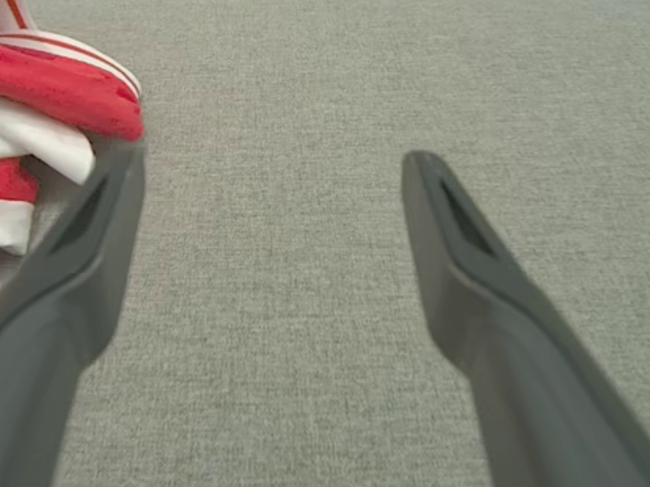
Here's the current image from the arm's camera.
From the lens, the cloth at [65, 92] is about 22.4 cm away.
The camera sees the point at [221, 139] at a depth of 27.2 cm.
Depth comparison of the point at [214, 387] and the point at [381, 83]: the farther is the point at [381, 83].
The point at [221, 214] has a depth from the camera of 24.2 cm.
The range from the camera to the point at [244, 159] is 26.4 cm.
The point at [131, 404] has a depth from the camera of 19.3 cm.
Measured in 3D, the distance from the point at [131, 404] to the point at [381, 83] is 18.8 cm.
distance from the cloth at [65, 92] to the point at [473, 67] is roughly 19.6 cm
